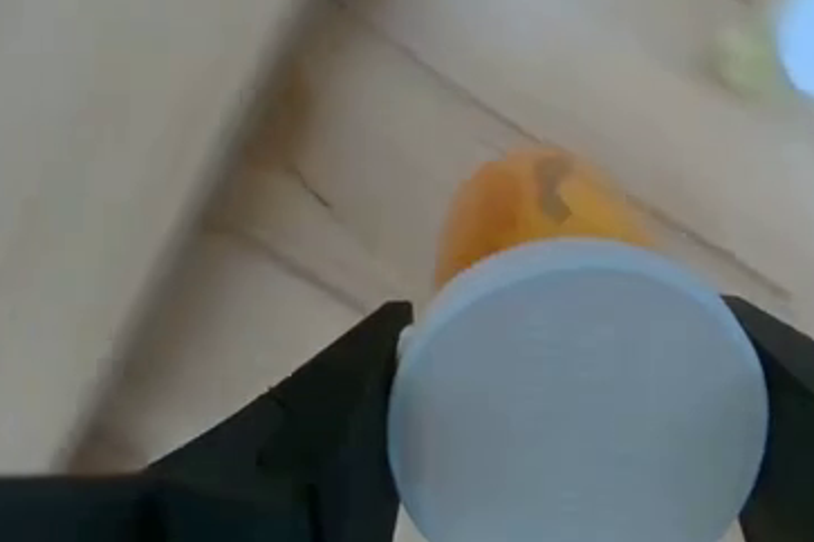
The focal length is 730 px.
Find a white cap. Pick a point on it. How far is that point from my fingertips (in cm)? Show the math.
Where the fingertips would meet: at (549, 332), depth: about 10.9 cm
White cap: at (577, 419), depth: about 7.9 cm
Ahead = object depth - fingertip depth = 7.9 - 10.9 = -3.0 cm
Right of the fingertips: about 0.0 cm
Down from the fingertips: about 0.4 cm
Distance = sqrt(ahead^2 + right^2 + down^2) = sqrt((-3.0)^2 + 0.0^2 + 0.4^2) = 3.0 cm
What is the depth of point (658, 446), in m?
0.079
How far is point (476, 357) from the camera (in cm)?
7.8
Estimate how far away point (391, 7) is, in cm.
19.8
